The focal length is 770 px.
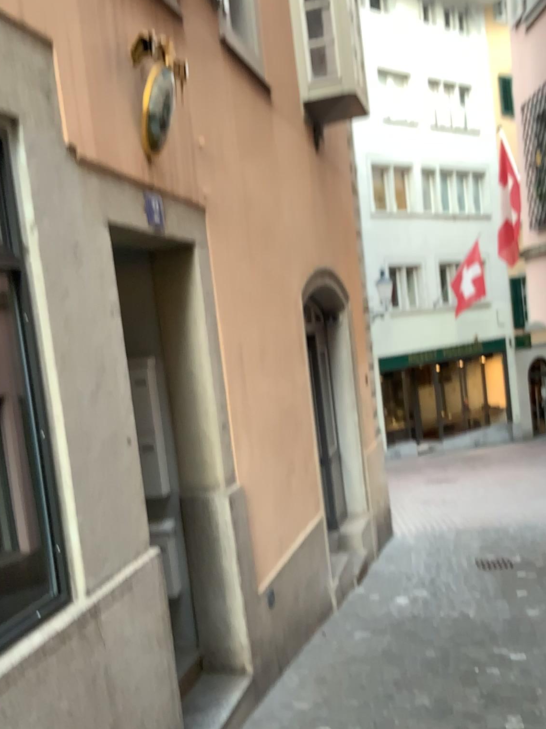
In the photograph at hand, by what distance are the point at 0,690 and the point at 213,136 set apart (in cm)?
335

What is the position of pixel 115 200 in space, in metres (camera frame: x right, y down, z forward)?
(-0.67, -0.70, 3.36)

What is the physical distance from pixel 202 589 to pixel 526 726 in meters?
1.83

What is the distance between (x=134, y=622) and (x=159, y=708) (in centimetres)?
42

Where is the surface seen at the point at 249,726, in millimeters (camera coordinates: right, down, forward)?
(-124, 1875, 3947)

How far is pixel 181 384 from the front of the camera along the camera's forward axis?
14.3ft

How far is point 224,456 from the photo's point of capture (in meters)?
4.34

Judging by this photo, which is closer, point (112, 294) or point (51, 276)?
point (51, 276)

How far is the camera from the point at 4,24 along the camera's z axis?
2624 millimetres

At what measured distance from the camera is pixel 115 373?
10.4ft

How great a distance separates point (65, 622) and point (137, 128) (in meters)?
2.22

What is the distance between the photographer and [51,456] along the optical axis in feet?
8.82

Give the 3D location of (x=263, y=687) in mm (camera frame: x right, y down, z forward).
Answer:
(-56, 1899, 4496)

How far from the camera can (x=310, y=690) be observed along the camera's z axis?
14.3 ft

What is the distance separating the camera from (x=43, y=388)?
8.76 ft

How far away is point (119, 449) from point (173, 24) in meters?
2.36

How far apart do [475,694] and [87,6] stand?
12.5 feet

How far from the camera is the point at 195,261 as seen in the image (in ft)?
14.0

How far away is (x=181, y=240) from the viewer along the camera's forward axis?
4.04 m
